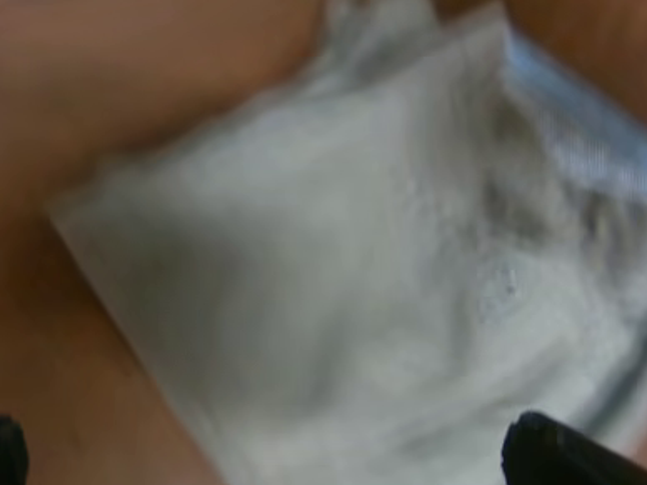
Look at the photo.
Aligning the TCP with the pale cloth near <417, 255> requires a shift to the right.
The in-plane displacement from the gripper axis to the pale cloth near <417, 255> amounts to 83 mm right and 61 mm down.
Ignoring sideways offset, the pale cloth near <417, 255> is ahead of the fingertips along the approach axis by 195 mm.
